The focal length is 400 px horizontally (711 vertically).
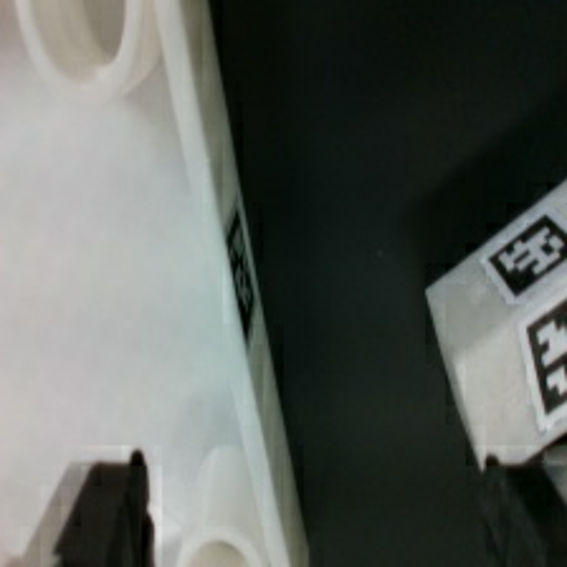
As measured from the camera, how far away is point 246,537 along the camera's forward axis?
0.455 feet

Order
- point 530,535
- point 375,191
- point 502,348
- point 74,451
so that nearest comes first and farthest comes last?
point 530,535, point 502,348, point 375,191, point 74,451

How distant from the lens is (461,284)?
0.139m

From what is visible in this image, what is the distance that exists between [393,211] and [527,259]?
0.043 meters

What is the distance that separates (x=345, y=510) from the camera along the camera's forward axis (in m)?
0.171

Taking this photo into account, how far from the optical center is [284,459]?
159 millimetres

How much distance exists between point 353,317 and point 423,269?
0.090ft

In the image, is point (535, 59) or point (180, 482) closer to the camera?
point (535, 59)

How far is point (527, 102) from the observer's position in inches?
5.26

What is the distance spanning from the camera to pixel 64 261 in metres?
0.146

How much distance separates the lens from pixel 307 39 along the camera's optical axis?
0.131m

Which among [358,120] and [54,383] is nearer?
[358,120]

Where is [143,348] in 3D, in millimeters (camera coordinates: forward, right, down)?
(152, -55, 15)

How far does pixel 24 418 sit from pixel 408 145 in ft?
0.526

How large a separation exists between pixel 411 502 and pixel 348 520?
1.06 inches

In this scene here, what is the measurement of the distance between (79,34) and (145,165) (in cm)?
3.0

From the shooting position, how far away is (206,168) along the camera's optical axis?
115 mm

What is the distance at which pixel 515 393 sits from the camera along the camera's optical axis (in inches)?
4.87

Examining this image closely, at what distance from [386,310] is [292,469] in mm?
54

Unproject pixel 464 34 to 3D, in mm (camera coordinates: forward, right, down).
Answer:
(130, 57, -44)

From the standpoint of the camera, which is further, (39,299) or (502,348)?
(39,299)

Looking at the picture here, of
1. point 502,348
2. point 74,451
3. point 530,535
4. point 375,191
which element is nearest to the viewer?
point 530,535

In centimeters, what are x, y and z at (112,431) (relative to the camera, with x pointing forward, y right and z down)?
(16.1, -7.0, 3.5)
